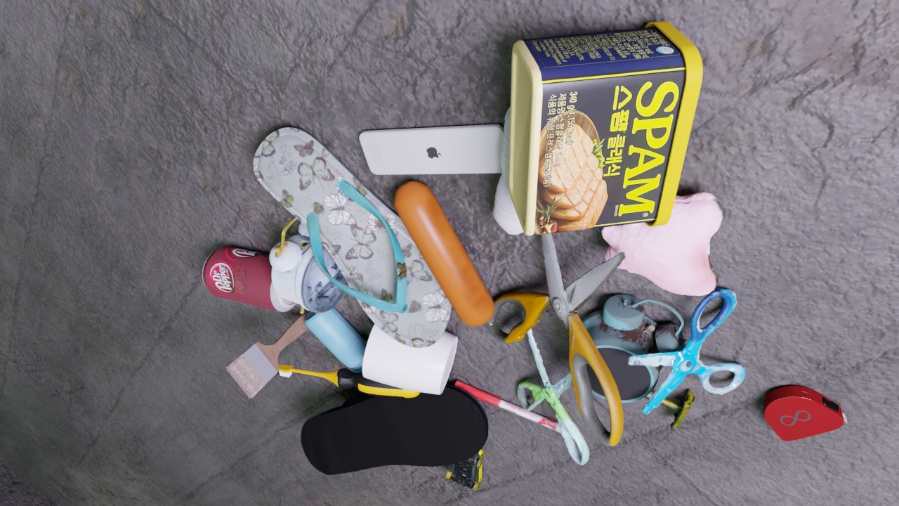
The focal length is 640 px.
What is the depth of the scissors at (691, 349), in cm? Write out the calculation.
Edges: (733, 292), (642, 412)
Actual size parallel to the image plane: about 13.3 cm
Size in the image = sqrt((733 - 642)^2 + (412 - 292)^2) = 151 px
Depth = focal length * actual size / size in the image = 640 * 13.3 / 151 = 56.4 cm
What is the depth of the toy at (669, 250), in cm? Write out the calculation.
Edges: (601, 230), (718, 230)
Actual size parallel to the image plane: about 9.4 cm
Size in the image = 718 - 601 = 117 px
Depth = focal length * actual size / size in the image = 640 * 9.4 / 117 = 51.4 cm
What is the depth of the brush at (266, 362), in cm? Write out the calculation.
Edges: (236, 383), (306, 327)
Actual size parallel to the image plane: about 10.6 cm
Size in the image = sqrt((306 - 236)^2 + (383 - 327)^2) = 90 px
Depth = focal length * actual size / size in the image = 640 * 10.6 / 90 = 75.4 cm
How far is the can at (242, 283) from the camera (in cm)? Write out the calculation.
Edges: (203, 283), (295, 305)
Actual size parallel to the image plane: about 11.3 cm
Size in the image = sqrt((295 - 203)^2 + (305 - 283)^2) = 95 px
Depth = focal length * actual size / size in the image = 640 * 11.3 / 95 = 76.1 cm
